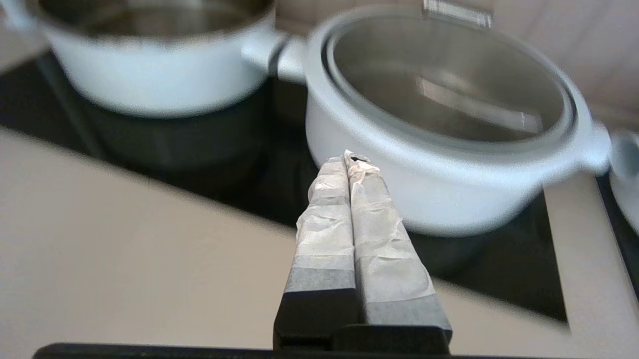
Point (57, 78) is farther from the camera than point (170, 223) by 14 centimeters.
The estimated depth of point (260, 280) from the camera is 31 centimeters.
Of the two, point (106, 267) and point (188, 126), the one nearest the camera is point (106, 267).
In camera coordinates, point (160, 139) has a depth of 42 centimeters.
